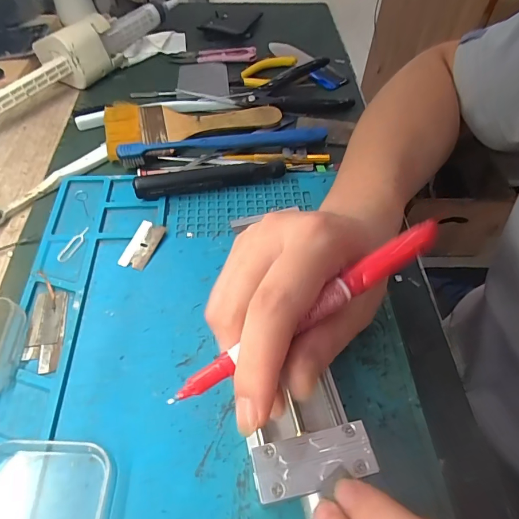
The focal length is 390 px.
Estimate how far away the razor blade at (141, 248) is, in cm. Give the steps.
Opposite edges: (151, 222), (123, 267)
Real size across the line of sight ≈ 3.9 cm
Apparent size = sqrt((151 - 123)^2 + (267 - 222)^2) = 53 px
Depth = focal length * real size / apparent size = 390 * 3.9 / 53 = 28.7 cm
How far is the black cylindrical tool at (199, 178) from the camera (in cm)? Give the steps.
Opposite edges: (133, 190), (286, 167)
Real size across the line of sight ≈ 12.6 cm
Apparent size = sqrt((286 - 133)^2 + (190 - 167)^2) = 155 px
Depth = focal length * real size / apparent size = 390 * 12.6 / 155 = 31.7 cm
